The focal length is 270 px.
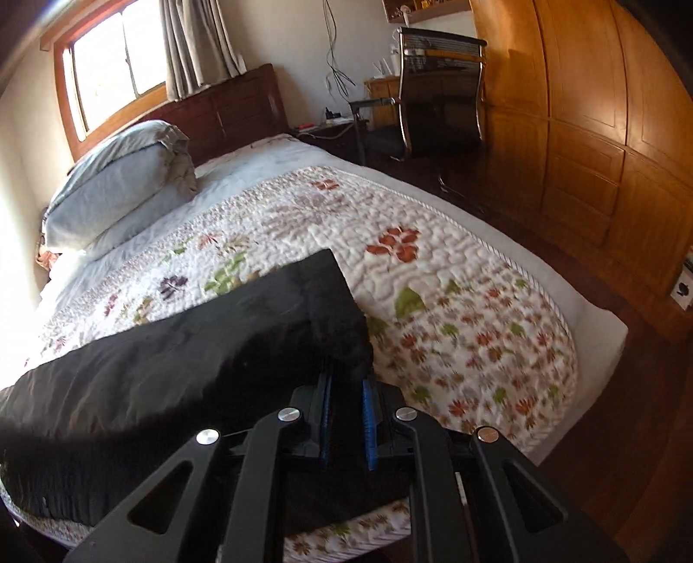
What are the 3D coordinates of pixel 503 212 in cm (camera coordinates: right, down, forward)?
(96.2, -50.1, 137.0)

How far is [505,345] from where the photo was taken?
0.635ft

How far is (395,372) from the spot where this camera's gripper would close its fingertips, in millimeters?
83

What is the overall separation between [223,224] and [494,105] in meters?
1.452

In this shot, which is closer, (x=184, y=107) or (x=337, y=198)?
(x=337, y=198)

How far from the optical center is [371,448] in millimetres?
68

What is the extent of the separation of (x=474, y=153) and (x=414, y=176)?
0.448m

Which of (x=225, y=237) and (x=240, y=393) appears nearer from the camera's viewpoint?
(x=240, y=393)

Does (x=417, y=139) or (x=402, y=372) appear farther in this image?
(x=417, y=139)

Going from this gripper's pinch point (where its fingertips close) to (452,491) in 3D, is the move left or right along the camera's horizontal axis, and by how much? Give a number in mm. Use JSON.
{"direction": "right", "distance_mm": 23}

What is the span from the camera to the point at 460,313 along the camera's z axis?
22.7cm

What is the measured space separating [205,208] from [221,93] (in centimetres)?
148.7

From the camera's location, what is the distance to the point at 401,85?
2.855 feet

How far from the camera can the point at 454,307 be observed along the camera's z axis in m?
0.233

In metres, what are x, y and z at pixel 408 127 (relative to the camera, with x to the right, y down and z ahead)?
(0.288, -0.780, 1.039)

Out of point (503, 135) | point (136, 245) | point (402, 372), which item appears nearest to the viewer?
point (402, 372)

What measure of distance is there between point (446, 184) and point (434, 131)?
0.592m

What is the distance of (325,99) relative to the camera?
1828mm

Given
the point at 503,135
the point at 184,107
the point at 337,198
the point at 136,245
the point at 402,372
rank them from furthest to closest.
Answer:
the point at 184,107
the point at 503,135
the point at 136,245
the point at 337,198
the point at 402,372

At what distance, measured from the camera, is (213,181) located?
39.57 inches

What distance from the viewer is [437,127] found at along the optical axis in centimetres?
110.6

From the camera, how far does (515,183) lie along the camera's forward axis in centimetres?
118.3

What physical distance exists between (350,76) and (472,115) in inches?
51.89

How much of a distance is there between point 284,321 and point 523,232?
1.559 m

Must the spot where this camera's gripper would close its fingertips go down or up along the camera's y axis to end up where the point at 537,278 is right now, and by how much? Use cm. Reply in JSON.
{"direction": "up", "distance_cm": 5.4}

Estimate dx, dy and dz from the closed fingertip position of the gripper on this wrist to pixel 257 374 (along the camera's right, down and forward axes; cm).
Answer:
(-5.2, 1.0, 1.2)

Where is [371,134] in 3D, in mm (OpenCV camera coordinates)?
(137, -886, 1271)
